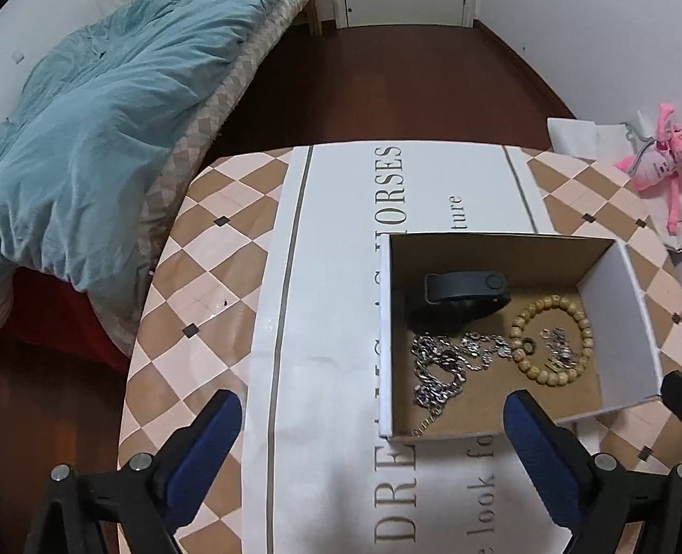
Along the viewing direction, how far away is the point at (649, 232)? about 0.250 m
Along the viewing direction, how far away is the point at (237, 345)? about 0.251 m
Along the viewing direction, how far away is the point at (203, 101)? about 0.475 m
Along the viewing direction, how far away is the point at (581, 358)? about 0.201 m
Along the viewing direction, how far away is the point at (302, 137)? about 1.105 m
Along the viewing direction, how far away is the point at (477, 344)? about 0.223 m
